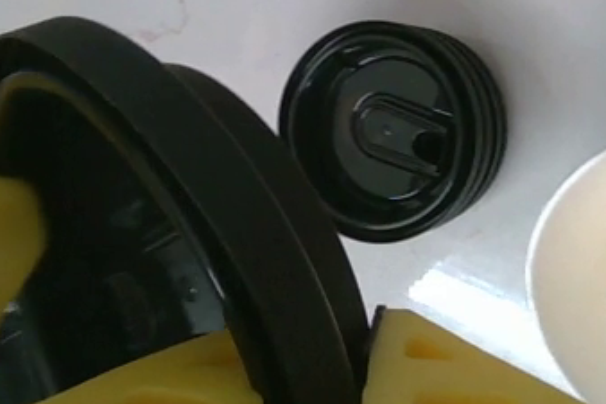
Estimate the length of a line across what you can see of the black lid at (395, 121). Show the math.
Real size ≈ 8.8 cm
Opposite edges: (339, 29), (454, 216)
Apparent size = √((454 - 339)² + (216 - 29)²) = 220 px
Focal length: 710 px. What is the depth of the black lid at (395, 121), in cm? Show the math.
Depth = focal length · real size / apparent size = 710 · 8.8 / 220 = 28.4 cm
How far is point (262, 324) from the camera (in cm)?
7.2
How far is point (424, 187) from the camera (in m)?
0.286
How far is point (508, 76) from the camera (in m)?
0.310
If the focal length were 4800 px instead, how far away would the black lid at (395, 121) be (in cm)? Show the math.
Depth = focal length · real size / apparent size = 4800 · 8.8 / 220 = 192.0 cm
